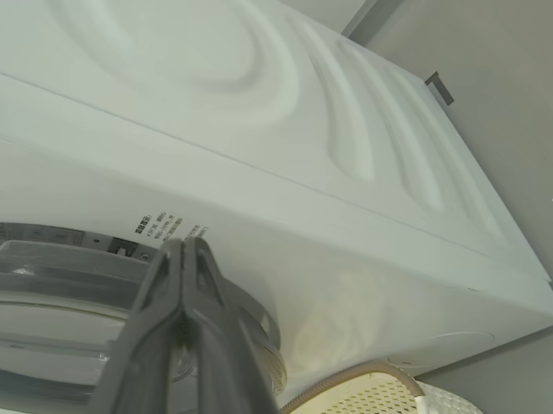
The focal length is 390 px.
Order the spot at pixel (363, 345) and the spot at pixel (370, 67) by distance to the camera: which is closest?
the spot at pixel (363, 345)
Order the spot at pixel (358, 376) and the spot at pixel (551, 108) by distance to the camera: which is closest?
the spot at pixel (358, 376)
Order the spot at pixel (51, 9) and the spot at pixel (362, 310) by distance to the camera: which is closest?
the spot at pixel (51, 9)
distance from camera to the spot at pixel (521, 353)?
20.6 inches
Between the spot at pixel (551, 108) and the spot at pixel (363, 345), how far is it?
16.6 inches
